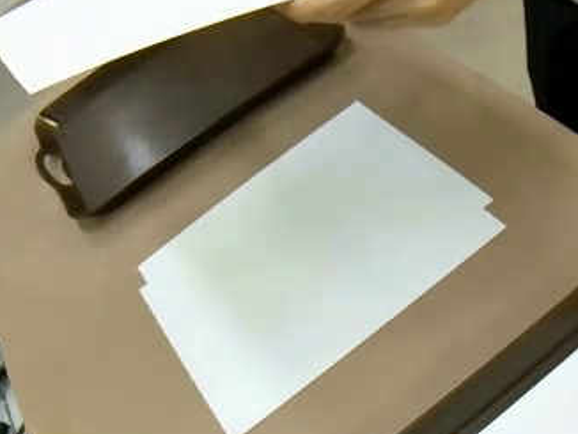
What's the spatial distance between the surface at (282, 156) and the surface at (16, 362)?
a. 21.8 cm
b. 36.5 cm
b
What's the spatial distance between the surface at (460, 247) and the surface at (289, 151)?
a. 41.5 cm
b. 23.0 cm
b
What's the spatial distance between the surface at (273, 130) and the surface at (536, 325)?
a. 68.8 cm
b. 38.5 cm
b
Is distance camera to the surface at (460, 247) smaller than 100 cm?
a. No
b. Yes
b
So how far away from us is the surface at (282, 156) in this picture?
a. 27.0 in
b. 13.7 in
a
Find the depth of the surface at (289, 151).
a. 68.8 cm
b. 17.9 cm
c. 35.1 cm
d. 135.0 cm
a
